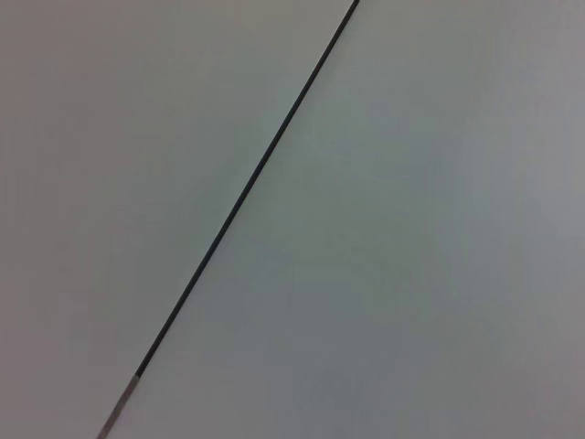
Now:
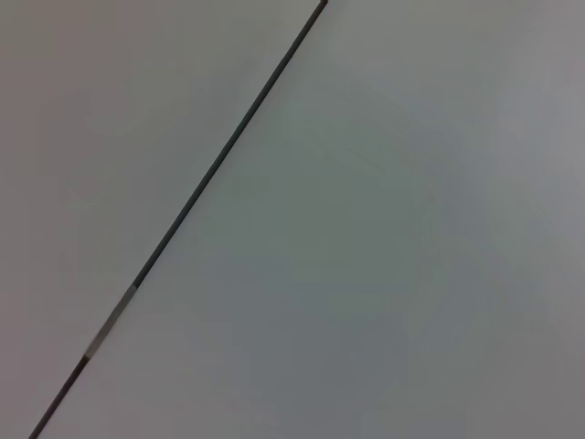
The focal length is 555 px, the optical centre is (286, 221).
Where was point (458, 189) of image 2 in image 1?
[425, 265]
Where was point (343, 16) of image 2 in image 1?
[312, 120]
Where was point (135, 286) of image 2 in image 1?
[138, 376]
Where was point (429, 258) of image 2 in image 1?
[404, 330]
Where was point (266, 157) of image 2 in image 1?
[251, 248]
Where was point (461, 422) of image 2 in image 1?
out of view
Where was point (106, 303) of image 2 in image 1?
[112, 394]
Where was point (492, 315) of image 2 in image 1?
[465, 379]
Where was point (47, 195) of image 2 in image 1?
[54, 298]
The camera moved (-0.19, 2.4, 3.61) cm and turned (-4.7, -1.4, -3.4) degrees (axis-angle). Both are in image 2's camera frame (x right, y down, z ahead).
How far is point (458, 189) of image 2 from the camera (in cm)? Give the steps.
In image 1: (425, 265)
Lens distortion: small
With the camera's turn undone = (425, 265) rotated by (4.7, 1.4, 3.4) degrees = (437, 228)
Shift in y = 228 - 189 = 39 px
Pixels from centre = 228 - 221 = 7 px
Depth = (focal length · move down - pixels from centre · move ahead) / shift = (555 · 2.4 - 7 · 3.61) / 39 = (1332 - 25.27) / 39 = 1306.73 / 39 = 33.5 cm
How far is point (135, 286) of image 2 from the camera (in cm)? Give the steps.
In image 1: (138, 376)
Lens distortion: small
With the camera's turn undone = (138, 376) rotated by (4.7, 1.4, 3.4) degrees = (148, 319)
Shift in y = 319 - 286 = 33 px
Pixels from centre = 319 - 221 = 98 px
Depth = (focal length · move down - pixels from centre · move ahead) / shift = (555 · 2.4 - 98 · 3.61) / 33 = (1332 - 353.78) / 33 = 978.22 / 33 = 29.6 cm
